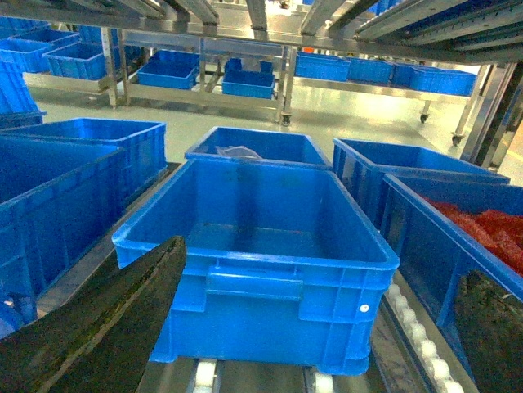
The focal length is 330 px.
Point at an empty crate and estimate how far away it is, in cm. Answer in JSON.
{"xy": [262, 237], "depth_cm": 75.1}
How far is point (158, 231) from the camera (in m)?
0.48
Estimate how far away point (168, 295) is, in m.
0.09
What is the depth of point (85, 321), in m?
0.07
